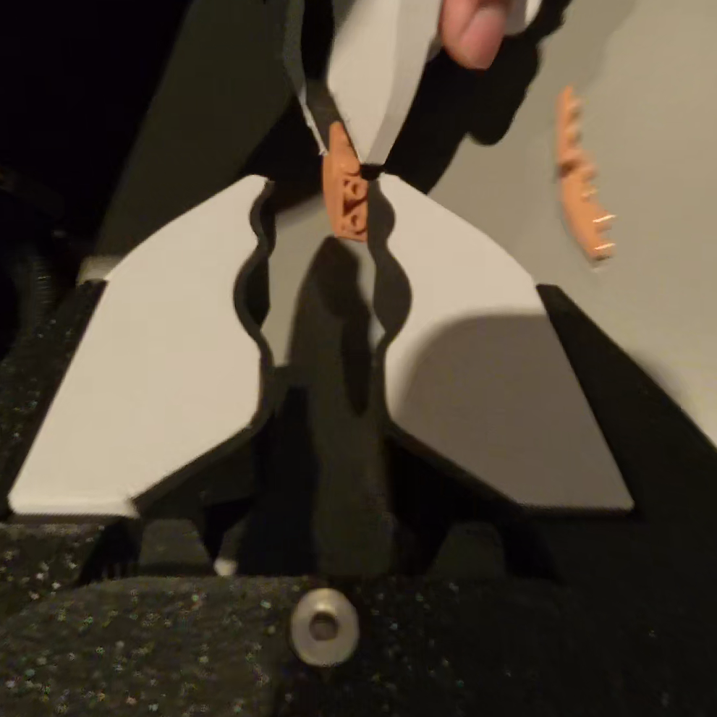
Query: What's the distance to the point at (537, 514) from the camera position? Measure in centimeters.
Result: About 7.0 cm.
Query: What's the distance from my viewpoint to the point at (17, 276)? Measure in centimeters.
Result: About 20.4 cm.
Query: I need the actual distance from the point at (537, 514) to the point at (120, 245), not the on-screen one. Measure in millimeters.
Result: My estimate is 201 mm.
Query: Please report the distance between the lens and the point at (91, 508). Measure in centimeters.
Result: It's 6.6 cm away.
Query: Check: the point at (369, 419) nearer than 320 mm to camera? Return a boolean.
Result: true
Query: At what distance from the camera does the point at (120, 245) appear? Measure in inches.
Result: 8.8 in, roughly.
